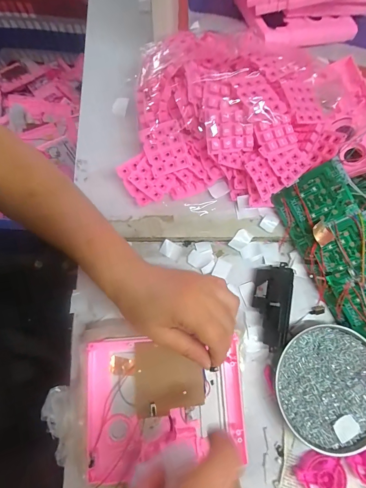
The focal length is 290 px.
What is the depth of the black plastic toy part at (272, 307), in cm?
35.7
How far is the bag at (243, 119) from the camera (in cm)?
36.6
